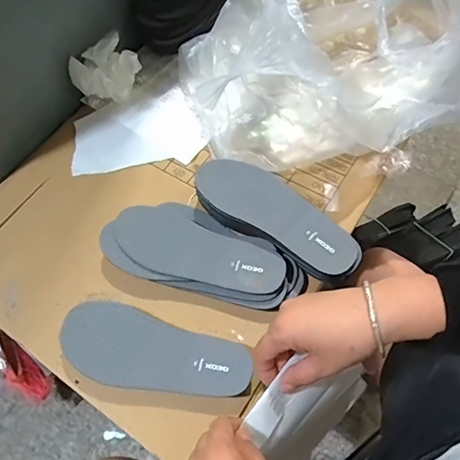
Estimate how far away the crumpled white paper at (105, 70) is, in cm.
60.7
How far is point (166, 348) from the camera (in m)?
0.425
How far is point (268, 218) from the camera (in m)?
0.461
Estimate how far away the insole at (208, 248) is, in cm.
46.7
